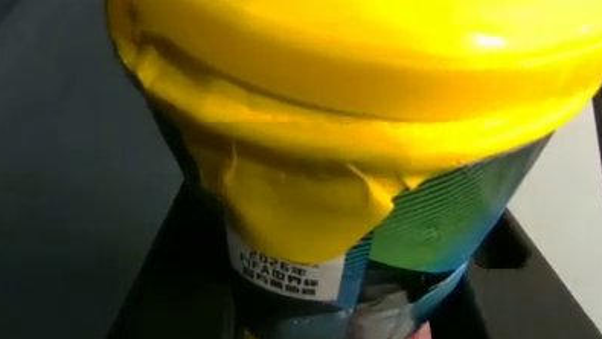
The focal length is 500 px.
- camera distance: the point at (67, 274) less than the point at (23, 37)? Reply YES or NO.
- YES.
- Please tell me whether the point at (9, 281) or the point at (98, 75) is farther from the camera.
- The point at (98, 75).
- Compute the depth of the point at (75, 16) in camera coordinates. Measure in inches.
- 13.4 inches.
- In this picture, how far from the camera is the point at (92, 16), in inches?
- 13.4 inches.
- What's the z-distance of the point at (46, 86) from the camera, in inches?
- 12.0 inches.
